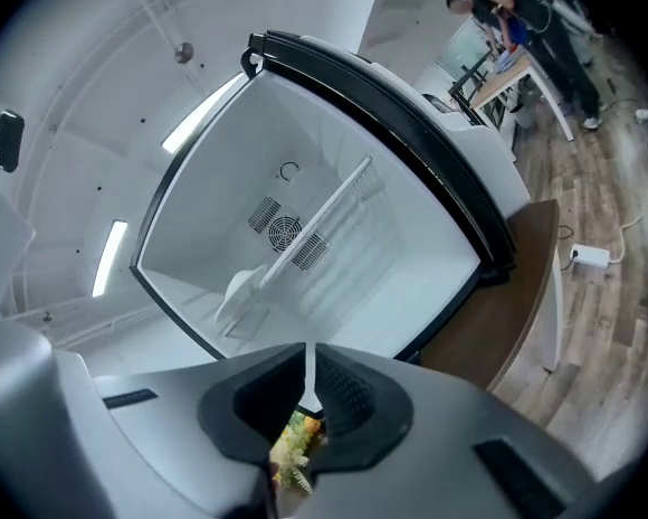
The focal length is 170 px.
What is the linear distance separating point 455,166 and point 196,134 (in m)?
0.329

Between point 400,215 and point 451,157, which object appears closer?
point 451,157

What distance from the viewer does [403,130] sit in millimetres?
148

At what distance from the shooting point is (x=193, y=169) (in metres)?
0.192

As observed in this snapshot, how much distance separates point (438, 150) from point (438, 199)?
0.206ft

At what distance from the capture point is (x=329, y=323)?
0.438 m

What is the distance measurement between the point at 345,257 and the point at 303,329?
226 millimetres

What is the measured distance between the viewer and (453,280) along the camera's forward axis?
8.75 inches

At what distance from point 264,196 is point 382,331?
39.2 centimetres

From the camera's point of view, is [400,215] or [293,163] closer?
[400,215]

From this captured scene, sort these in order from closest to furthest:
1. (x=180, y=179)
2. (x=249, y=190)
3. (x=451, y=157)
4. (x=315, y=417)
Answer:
(x=451, y=157) < (x=180, y=179) < (x=315, y=417) < (x=249, y=190)

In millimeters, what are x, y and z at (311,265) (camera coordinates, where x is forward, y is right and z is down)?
(419, -32, 15)

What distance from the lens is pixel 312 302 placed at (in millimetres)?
433

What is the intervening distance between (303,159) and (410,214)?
0.273m

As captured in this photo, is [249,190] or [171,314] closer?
[171,314]

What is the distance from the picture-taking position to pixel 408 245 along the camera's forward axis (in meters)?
0.377

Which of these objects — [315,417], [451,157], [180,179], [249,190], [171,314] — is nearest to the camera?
[451,157]

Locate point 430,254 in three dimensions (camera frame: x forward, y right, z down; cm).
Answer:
(29.4, 20.4, -1.0)

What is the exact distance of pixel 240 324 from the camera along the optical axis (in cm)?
29.6

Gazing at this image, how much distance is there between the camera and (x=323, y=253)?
0.415 meters

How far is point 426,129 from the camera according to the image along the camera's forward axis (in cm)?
13.8

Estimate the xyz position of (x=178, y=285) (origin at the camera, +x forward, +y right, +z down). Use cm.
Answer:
(24.8, -26.8, 4.7)

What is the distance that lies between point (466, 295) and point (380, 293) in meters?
0.182
